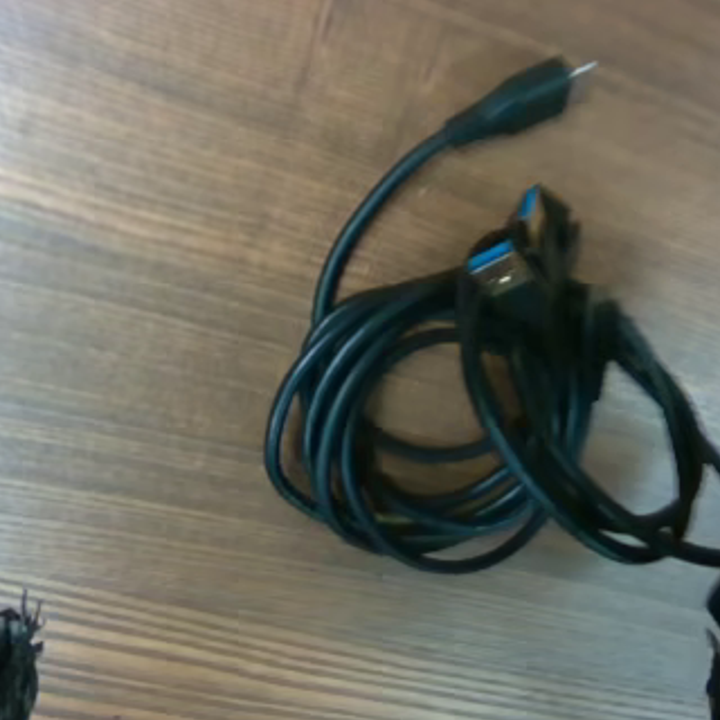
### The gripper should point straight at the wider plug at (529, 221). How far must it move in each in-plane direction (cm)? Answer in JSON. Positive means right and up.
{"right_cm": 4.7, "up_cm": 2.1}

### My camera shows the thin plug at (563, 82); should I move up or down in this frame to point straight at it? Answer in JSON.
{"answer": "up"}

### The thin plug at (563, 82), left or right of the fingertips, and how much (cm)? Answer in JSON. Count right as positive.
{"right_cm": 5.9}

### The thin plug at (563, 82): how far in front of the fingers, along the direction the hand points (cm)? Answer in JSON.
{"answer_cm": 19.0}

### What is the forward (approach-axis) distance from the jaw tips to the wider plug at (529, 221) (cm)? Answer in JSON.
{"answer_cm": 16.5}

